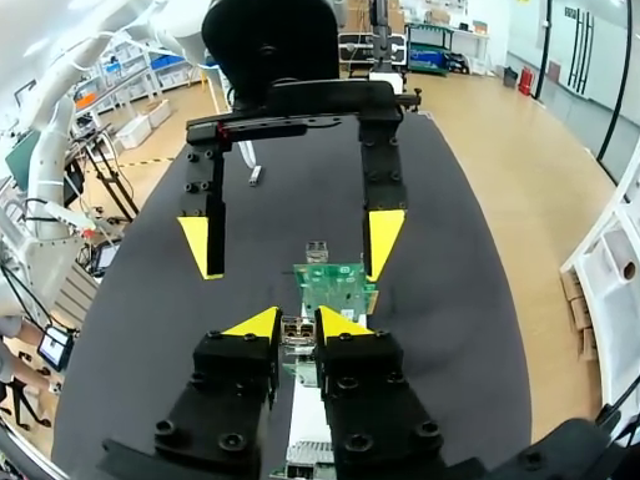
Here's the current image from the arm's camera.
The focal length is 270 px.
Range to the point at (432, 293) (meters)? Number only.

0.324

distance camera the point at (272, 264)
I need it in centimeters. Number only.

37.5

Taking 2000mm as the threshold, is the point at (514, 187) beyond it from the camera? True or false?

False

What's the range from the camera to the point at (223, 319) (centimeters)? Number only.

32.4

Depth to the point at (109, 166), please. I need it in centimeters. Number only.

115.2

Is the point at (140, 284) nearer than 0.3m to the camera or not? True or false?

False

